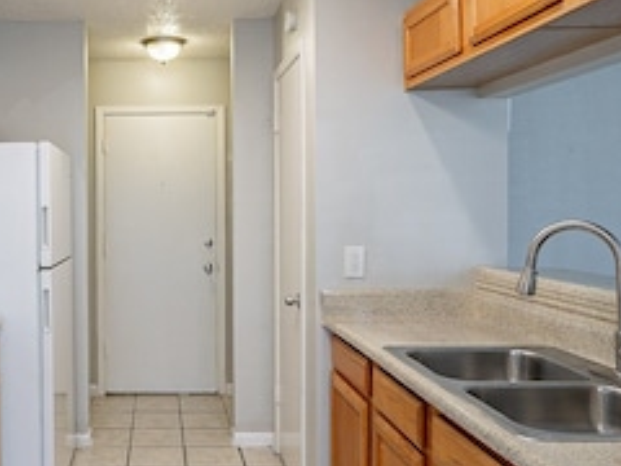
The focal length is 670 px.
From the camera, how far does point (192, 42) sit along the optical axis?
14.1ft

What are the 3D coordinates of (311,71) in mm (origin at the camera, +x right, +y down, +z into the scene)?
(-30, -678, 2873)

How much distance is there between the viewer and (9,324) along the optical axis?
8.80 feet

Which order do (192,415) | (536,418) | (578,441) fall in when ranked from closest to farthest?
(578,441) < (536,418) < (192,415)

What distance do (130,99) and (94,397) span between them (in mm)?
2140

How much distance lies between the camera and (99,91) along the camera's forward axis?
459 cm

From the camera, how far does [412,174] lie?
293cm

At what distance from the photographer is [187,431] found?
4.06 metres

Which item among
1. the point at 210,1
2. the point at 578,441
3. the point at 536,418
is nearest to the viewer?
the point at 578,441

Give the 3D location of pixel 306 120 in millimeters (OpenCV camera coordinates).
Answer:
(-53, -484, 2945)

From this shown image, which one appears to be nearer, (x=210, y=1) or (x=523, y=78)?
(x=523, y=78)

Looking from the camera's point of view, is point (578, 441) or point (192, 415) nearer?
point (578, 441)

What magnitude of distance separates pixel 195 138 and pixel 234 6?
4.50ft

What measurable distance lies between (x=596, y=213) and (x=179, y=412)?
2.65 metres

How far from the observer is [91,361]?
455cm

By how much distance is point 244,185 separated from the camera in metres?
3.88

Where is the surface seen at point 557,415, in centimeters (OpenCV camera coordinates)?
(61, 48, 201)

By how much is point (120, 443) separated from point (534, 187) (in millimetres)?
2545

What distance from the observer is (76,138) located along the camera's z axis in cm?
357

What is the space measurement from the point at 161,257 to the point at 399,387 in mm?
2987

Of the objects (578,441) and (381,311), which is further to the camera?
(381,311)

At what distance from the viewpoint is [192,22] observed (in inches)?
150

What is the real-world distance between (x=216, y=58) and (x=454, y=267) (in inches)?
102
